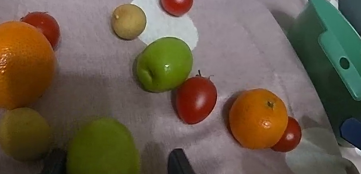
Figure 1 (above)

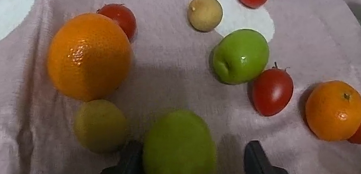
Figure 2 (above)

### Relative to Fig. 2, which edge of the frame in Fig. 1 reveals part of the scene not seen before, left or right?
Right.

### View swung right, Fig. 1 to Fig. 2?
No.

